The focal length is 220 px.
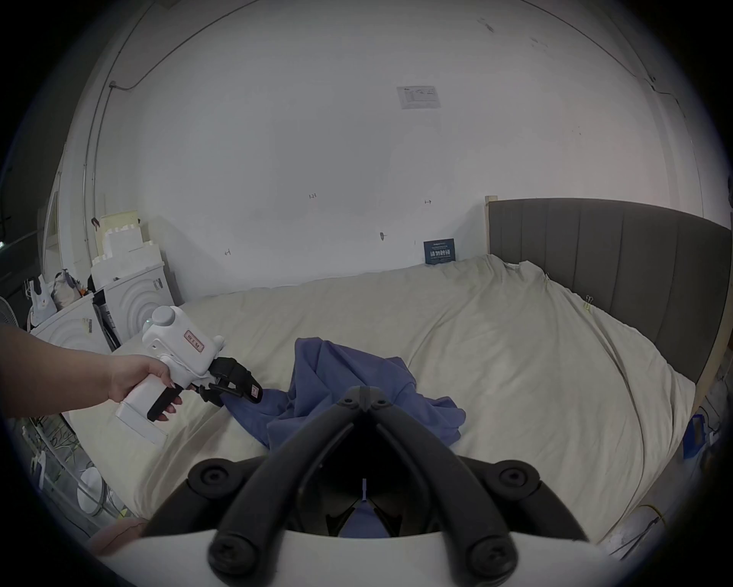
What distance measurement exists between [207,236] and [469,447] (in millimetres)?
1621

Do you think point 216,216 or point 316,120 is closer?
point 316,120

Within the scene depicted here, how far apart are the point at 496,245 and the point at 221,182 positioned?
63.56 inches

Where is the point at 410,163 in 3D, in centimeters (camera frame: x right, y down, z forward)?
(23.3, -68.6, 99.8)

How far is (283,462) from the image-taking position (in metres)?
0.048

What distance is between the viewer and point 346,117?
91.7 centimetres

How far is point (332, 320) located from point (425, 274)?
0.491 metres

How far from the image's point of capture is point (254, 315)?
29.97 inches

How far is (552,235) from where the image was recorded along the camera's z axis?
510mm

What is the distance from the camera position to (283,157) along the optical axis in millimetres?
997

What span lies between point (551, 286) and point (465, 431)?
0.537 m

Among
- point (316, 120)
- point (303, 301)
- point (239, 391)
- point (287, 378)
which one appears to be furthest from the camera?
point (316, 120)

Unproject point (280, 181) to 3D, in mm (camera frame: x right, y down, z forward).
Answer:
(-483, -626, 1046)

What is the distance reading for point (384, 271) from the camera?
1.099 metres

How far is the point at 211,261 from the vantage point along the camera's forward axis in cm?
121.0

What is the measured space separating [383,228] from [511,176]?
0.858 metres

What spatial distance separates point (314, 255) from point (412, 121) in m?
0.938

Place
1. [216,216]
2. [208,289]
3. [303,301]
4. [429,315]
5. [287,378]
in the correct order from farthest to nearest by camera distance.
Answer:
[208,289] > [216,216] > [303,301] > [429,315] > [287,378]

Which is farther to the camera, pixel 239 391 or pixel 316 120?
pixel 316 120

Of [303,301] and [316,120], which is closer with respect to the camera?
[303,301]

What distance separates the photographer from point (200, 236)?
3.789 ft

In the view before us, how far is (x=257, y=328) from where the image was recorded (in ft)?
2.102

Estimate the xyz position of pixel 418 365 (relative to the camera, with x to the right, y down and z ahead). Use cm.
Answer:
(9.7, 13.4, 38.2)
